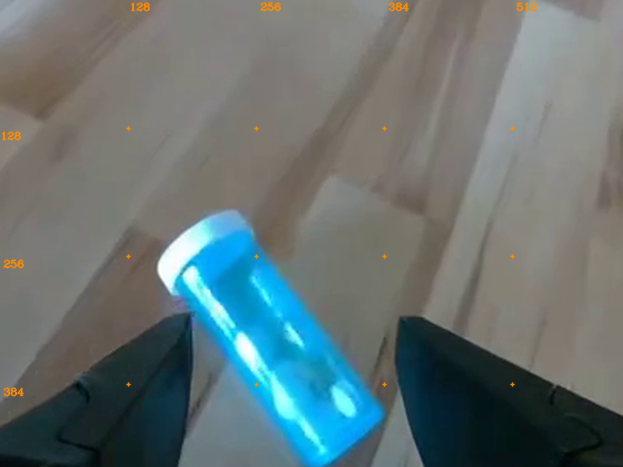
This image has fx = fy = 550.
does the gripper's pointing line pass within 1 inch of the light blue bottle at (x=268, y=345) Yes.
